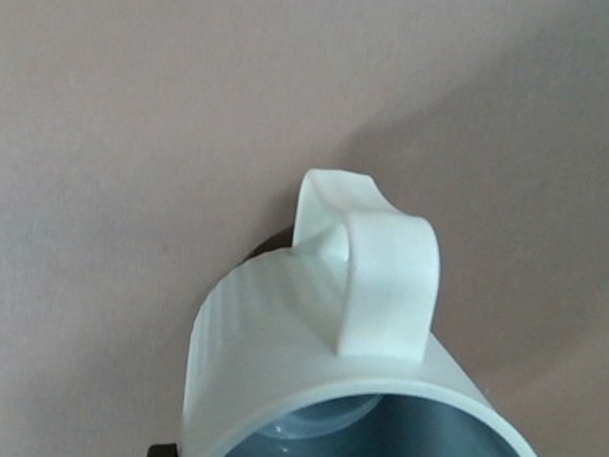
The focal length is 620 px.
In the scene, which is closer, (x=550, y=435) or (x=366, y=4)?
(x=366, y=4)

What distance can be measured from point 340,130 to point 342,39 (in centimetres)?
2.9

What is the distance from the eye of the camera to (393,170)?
21.6 centimetres

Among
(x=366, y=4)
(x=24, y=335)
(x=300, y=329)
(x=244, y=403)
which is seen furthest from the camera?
(x=24, y=335)

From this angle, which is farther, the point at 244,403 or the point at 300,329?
the point at 300,329

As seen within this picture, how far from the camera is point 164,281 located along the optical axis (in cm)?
22.3

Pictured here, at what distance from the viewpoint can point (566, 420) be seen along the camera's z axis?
24.2 cm

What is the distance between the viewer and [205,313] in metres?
0.206

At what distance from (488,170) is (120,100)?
0.413ft

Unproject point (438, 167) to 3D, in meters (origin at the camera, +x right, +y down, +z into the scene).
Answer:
(0.044, -0.020, 0.216)

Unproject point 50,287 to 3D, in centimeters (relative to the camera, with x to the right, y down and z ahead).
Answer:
(-9.5, 2.2, 22.2)

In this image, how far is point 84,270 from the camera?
8.69 inches

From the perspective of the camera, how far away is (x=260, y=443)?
219mm

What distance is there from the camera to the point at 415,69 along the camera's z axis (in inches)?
8.17

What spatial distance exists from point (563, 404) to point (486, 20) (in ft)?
0.463

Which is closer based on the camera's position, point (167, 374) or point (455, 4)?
point (455, 4)

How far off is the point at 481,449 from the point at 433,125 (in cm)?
10.3

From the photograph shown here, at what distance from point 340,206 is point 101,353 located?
0.132 meters

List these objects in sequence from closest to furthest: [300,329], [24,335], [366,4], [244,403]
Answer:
[244,403]
[300,329]
[366,4]
[24,335]

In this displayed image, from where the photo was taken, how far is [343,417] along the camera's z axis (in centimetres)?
22.6

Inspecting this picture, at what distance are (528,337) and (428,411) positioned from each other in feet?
0.198

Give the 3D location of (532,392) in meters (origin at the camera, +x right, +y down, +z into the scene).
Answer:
(0.084, 0.061, 0.239)

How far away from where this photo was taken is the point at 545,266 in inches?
8.89
